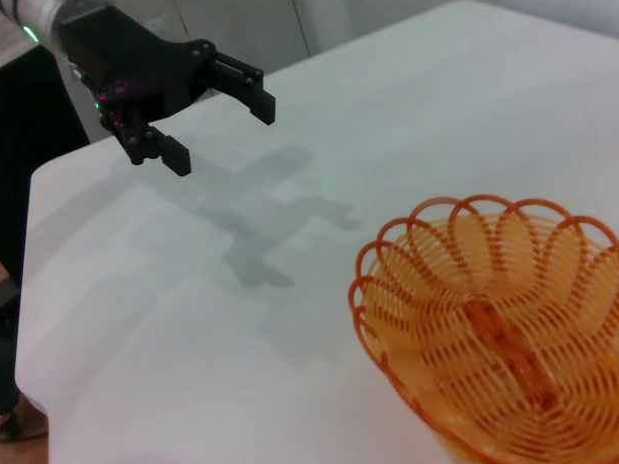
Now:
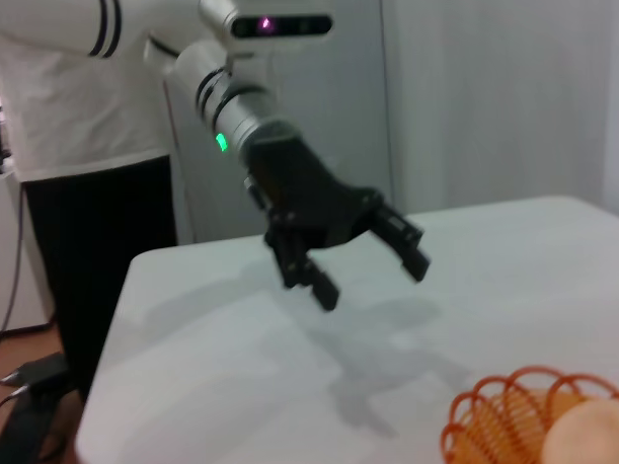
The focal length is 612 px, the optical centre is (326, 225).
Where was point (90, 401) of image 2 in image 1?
[20, 335]
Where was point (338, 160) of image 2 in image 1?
[237, 10]
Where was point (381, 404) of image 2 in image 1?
[305, 266]
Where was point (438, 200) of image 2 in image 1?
[348, 30]
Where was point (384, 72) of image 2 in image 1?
out of view
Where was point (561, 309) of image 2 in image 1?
[467, 126]
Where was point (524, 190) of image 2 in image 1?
[428, 1]
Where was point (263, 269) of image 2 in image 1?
hidden
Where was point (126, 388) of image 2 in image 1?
[53, 313]
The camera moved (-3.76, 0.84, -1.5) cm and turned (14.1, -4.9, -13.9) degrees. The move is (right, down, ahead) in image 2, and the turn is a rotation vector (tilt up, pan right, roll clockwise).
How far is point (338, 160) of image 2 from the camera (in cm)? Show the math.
Same point in image 1: (237, 10)
Lens distortion: small
With the camera's turn undone = (237, 10) rotated by (-14.1, 4.9, 13.9) degrees = (326, 160)
Shift in x = 326 − 338 = -12 px
Pixels from centre = 326 − 326 = 0 px
Depth = (focal length × move right − pixels from centre × move ahead) / shift = (612 × (-3.76) − 0 × (-1.5)) / (-12) = (-2301.12 − 0) / (-12) = -2301.12 / (-12) = 191.8 cm
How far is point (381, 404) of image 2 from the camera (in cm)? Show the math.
Same point in image 1: (305, 266)
Lens distortion: small
With the camera's turn undone = (305, 266) rotated by (-14.1, 4.9, 13.9) degrees = (329, 421)
Shift in x = 329 − 381 = -52 px
Pixels from centre = 329 − 326 = 3 px
Depth = (focal length × move right − pixels from centre × move ahead) / shift = (612 × (-3.76) − 3 × (-1.5)) / (-52) = (-2301.12 − (-4.5)) / (-52) = -2296.62 / (-52) = 44.2 cm
